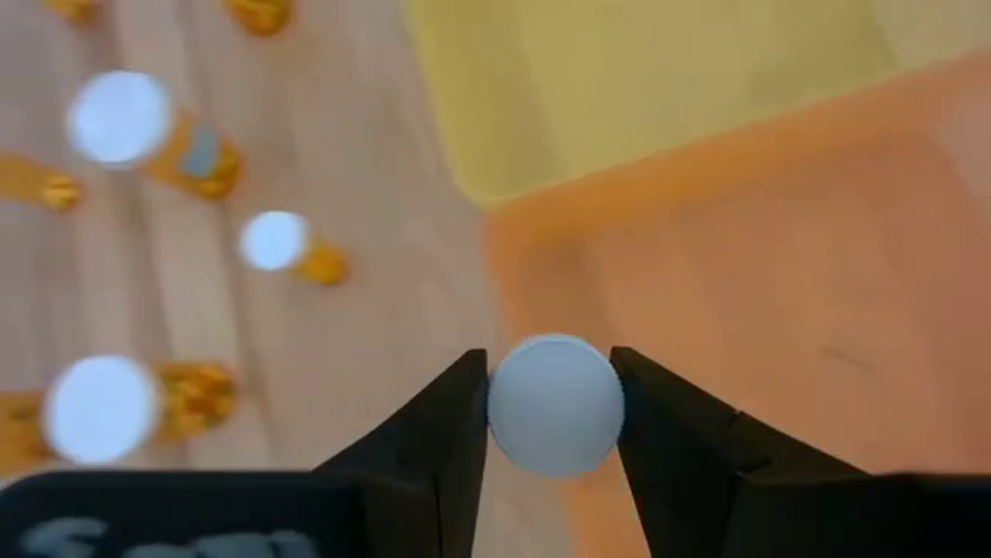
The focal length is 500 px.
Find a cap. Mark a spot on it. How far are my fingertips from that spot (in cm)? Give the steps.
Where the fingertips would meet: at (546, 367), depth ≈ 10.9 cm
Cap: at (555, 389), depth ≈ 9.7 cm
Forward = object depth - fingertip depth = 9.7 - 10.9 = -1.2 cm
Right of the fingertips ≈ 0.0 cm
Down from the fingertips ≈ 0.2 cm
Total distance = √(forward² + right² + down²) = √((-1.2)² + 0.0² + 0.2²) = 1.2 cm
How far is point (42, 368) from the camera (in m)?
0.282
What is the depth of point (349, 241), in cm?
27.8
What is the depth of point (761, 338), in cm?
25.1
